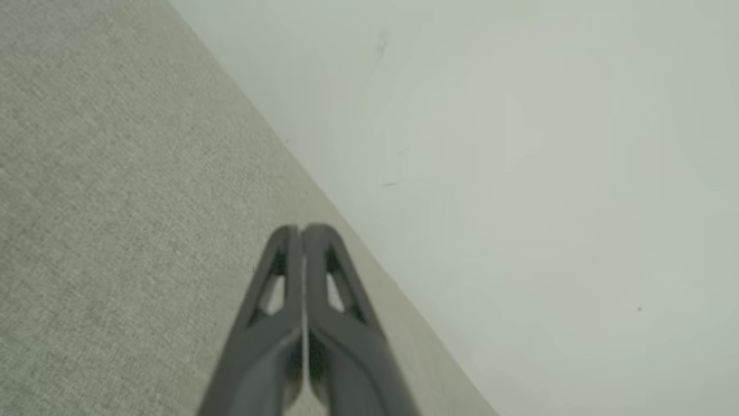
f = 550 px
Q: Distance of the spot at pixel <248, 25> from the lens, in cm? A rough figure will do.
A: 56
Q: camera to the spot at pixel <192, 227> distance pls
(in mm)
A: 242
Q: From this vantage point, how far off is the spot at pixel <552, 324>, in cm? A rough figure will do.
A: 81
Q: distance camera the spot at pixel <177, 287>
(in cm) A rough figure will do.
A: 22
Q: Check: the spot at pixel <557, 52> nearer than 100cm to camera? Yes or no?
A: yes
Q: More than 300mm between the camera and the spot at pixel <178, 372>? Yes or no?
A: no
